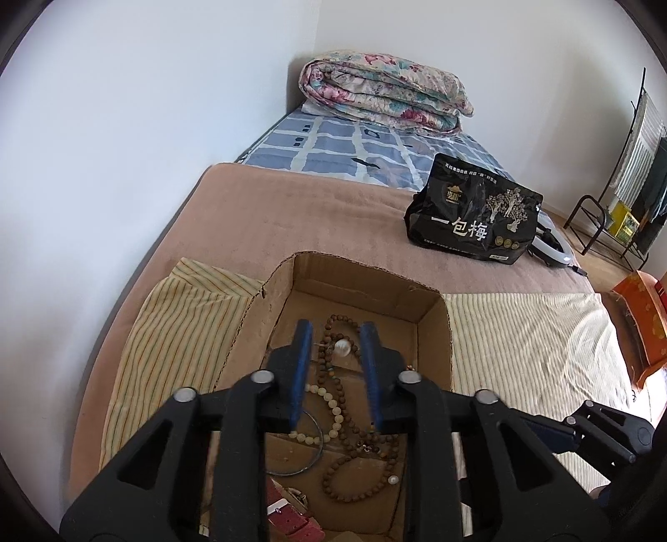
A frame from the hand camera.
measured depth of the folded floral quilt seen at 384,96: 0.883 metres
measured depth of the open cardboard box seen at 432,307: 0.261 metres
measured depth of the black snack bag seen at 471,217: 0.365 metres
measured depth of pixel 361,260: 0.359 metres
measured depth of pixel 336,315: 0.260 metres
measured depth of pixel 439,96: 0.822 metres
